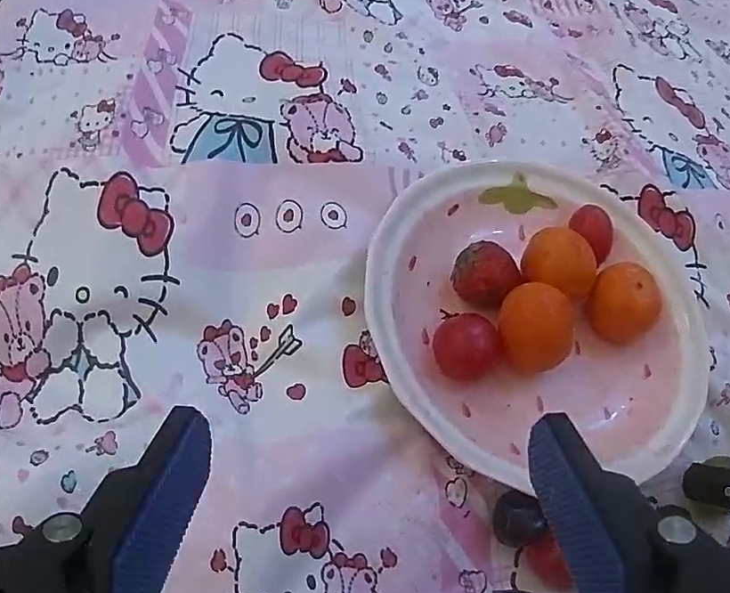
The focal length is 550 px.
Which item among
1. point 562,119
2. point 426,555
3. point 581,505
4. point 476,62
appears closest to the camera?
point 581,505

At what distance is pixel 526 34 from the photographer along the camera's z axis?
1.376 feet

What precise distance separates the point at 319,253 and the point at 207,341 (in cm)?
7.1

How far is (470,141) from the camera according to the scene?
32.9 centimetres

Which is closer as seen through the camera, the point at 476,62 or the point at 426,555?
the point at 426,555

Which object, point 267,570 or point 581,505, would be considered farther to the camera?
point 267,570

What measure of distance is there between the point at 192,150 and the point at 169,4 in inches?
5.98

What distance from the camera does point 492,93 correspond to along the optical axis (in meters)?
0.37

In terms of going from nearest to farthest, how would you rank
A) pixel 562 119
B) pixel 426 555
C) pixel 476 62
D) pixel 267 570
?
pixel 267 570 → pixel 426 555 → pixel 562 119 → pixel 476 62

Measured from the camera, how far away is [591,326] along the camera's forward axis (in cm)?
29.1

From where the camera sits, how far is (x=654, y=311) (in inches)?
10.53

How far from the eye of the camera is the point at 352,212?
0.29 metres

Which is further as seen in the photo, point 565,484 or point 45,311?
point 45,311

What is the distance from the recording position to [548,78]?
1.276ft

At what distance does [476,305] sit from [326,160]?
11.3 centimetres

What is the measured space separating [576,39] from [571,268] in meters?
0.28

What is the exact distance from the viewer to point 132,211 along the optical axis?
0.822 ft

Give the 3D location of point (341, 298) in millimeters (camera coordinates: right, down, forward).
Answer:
(-11, 1, 266)

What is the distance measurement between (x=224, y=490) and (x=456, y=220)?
0.624 feet

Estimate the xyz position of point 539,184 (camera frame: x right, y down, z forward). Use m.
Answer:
(0.106, -0.068, 0.318)

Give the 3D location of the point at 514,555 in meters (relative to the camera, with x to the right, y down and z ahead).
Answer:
(0.067, 0.117, 0.222)

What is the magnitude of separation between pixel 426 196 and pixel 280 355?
0.12 meters

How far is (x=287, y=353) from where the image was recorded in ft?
0.83
